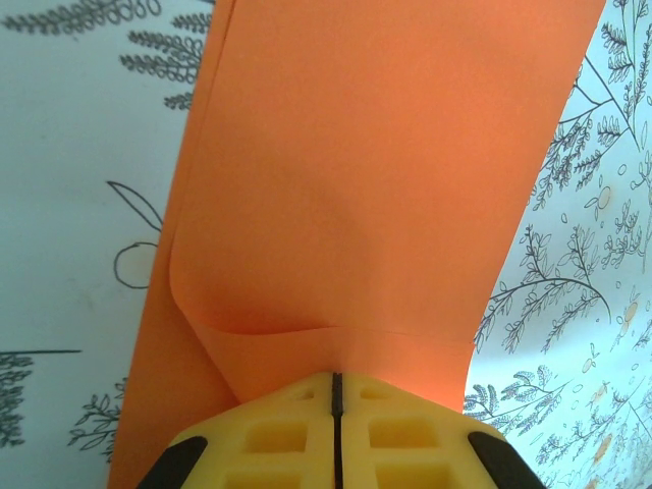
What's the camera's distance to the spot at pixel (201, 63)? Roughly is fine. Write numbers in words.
Six centimetres
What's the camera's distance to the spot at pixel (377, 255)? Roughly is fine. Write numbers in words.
Nine centimetres
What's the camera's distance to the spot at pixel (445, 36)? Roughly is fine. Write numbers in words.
Eight centimetres
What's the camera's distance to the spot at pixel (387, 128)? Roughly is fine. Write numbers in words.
Eight centimetres
